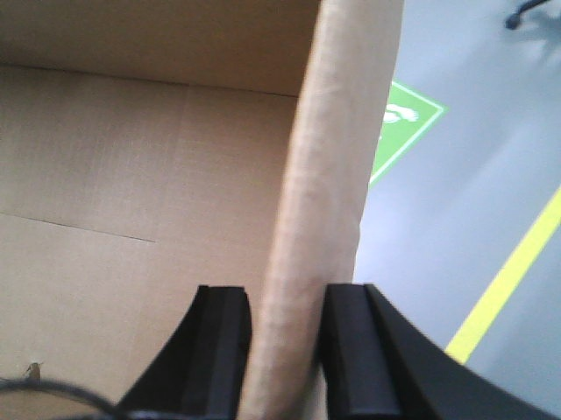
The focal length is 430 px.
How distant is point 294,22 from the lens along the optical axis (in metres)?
0.205

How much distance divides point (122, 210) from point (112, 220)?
0.035 feet

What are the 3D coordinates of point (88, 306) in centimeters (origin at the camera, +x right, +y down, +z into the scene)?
(-14.6, 8.5, 33.1)

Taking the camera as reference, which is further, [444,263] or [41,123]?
[444,263]

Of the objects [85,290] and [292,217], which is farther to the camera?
[85,290]

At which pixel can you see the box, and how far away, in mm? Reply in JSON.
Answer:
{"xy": [342, 131], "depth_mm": 110}

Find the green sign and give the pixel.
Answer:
(403, 131)

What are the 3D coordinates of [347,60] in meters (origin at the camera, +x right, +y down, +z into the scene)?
(0.016, -0.033, 0.107)

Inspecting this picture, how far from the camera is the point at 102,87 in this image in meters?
0.369

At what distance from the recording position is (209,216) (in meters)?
0.327

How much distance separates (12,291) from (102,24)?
0.221 m

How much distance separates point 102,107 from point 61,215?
96 millimetres

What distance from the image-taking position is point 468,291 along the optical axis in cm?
135.0

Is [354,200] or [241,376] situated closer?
[241,376]

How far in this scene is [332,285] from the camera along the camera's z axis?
0.354 ft

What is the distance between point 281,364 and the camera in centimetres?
8.7

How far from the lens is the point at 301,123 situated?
3.77 inches

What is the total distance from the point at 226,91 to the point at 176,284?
0.508 ft

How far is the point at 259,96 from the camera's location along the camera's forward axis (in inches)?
13.21
